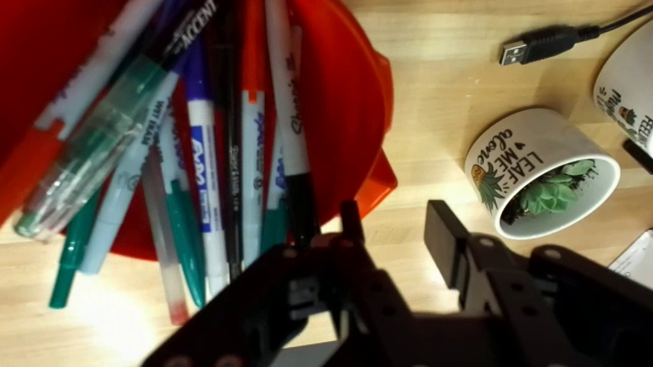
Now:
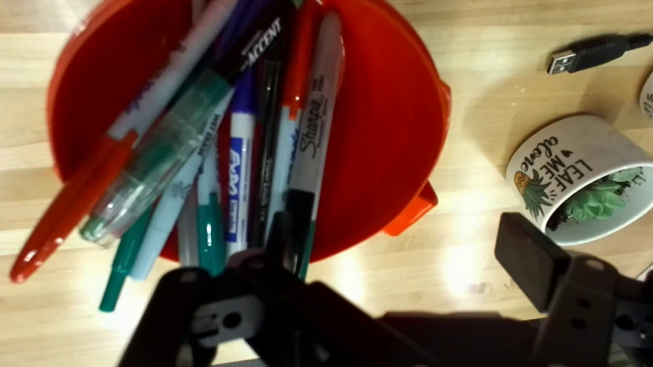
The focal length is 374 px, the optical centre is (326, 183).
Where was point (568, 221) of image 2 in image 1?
[525, 216]
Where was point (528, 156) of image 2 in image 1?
[484, 149]
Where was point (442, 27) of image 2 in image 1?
[389, 14]
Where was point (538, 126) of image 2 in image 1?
[494, 119]
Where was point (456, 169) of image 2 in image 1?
[414, 163]
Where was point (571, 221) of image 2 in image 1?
[528, 216]
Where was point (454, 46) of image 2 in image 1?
[403, 34]
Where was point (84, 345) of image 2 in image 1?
[38, 345]
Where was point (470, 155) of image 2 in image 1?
[428, 147]
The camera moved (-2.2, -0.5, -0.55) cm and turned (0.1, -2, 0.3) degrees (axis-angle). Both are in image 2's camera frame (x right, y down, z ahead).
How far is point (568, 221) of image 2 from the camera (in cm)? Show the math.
Match in image 1: (525, 216)
Lens distortion: small
With the camera's turn undone = (525, 216) rotated by (-0.1, 2, -0.3) degrees = (542, 216)
Parallax in x = 542 - 568 = -26 px
Pixels from centre = 542 - 326 = 216 px
Depth = (focal length * move right - pixels from centre * move ahead) / parallax = (374 * (-2.2) - 216 * (-0.55)) / (-26) = (-822.8 - (-118.8)) / (-26) = -704 / (-26) = 27.1 cm
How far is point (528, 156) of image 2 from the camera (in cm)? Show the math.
Match in image 1: (484, 149)
Lens distortion: small
With the camera's turn undone = (484, 149) rotated by (-0.1, 2, -0.3) degrees = (499, 148)
Parallax in x = 499 - 528 = -29 px
Pixels from centre = 499 - 326 = 173 px
Depth = (focal length * move right - pixels from centre * move ahead) / parallax = (374 * (-2.2) - 173 * (-0.55)) / (-29) = (-822.8 - (-95.15)) / (-29) = -727.65 / (-29) = 25.1 cm
